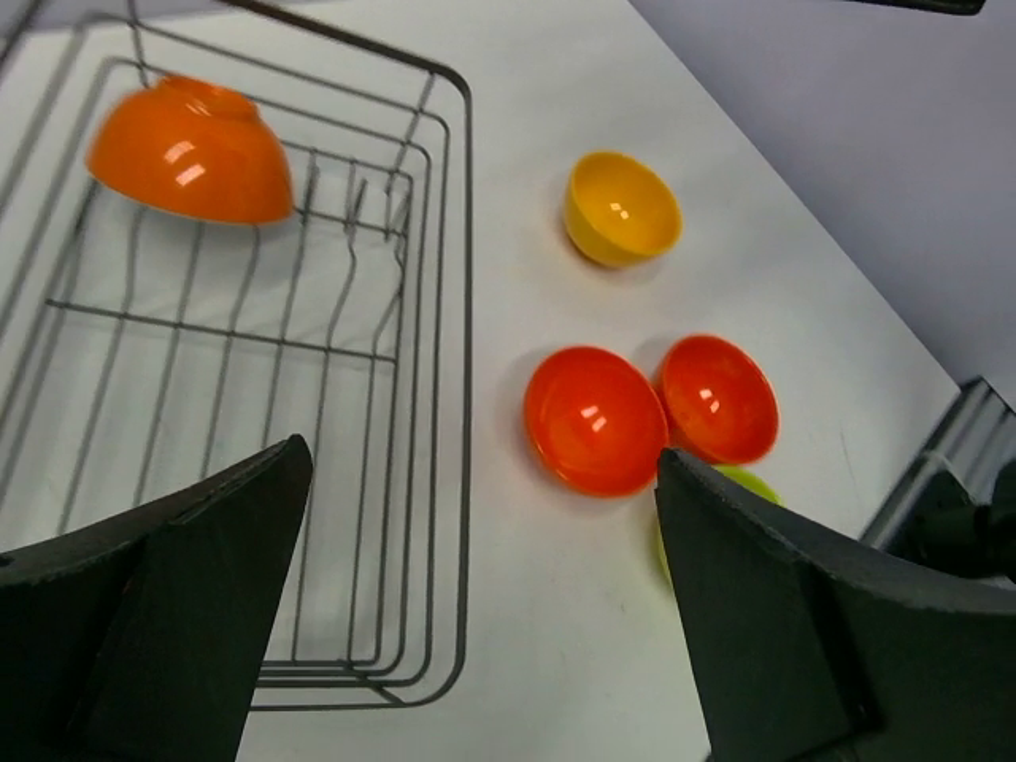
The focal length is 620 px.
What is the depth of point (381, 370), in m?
0.44
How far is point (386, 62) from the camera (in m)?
0.58
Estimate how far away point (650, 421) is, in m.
0.46
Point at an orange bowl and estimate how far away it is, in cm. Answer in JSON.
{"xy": [184, 146], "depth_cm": 33.6}
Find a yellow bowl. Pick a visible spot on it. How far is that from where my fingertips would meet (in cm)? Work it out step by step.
Where the fingertips would meet: pixel (480, 459), depth ≈ 14.9 cm
Yellow bowl: pixel (623, 215), depth ≈ 58.4 cm
Forward = object depth − fingertip depth = 58.4 − 14.9 = 43.5 cm
Right of the fingertips ≈ 11.6 cm
Down from the fingertips ≈ -17.8 cm
Total distance = √(forward² + right² + down²) = √(43.5² + 11.6² + (-17.8)²) = 48.4 cm
